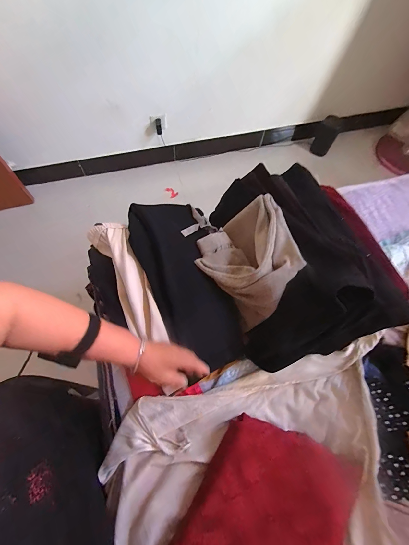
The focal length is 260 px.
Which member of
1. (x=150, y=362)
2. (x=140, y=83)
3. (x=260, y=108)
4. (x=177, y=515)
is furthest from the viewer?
(x=260, y=108)

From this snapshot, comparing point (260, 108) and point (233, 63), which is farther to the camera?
point (260, 108)

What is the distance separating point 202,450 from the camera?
63.2cm

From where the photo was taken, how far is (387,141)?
6.457ft

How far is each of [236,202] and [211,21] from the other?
1.243 meters

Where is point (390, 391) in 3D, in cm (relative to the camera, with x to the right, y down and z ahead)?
(44.8, 29.0, 65.4)

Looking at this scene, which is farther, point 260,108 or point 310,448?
point 260,108

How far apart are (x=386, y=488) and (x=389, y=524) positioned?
0.065m

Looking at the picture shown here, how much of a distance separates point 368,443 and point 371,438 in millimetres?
15

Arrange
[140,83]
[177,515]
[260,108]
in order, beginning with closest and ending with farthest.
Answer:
[177,515], [140,83], [260,108]

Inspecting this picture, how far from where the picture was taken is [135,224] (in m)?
0.717

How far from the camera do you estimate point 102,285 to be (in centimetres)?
63.7

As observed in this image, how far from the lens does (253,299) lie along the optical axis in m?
0.621

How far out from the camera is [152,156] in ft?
5.705

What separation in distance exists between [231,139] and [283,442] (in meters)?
1.806

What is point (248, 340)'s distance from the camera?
2.168 feet

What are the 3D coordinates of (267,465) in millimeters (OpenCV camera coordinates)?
(138, 432, 578)

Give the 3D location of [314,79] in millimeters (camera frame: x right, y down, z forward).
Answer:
(684, -1225, 1706)

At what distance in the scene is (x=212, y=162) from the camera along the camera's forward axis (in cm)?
190.2

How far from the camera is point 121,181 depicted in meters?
1.839

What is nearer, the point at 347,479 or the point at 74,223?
the point at 347,479

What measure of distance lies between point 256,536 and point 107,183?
1944mm

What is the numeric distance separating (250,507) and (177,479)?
17.2 cm
